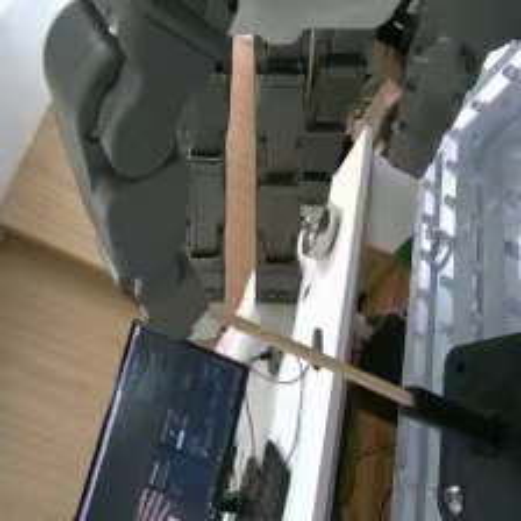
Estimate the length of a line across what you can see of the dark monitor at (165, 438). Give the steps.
Real size ≈ 31.8 cm
Opposite edges: (106, 421), (231, 458)
Size in the image = √((231 − 106)² + (458 − 421)²) = 130 px
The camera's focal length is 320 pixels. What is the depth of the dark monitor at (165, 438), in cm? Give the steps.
Distance = focal length × real size / size in the image = 320 × 31.8 / 130 = 78.3 cm
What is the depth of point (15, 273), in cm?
237.8
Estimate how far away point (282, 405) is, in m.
0.734
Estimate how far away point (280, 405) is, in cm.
74.8
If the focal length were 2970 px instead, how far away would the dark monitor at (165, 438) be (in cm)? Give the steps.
Distance = focal length × real size / size in the image = 2970 × 31.8 / 130 = 726.5 cm
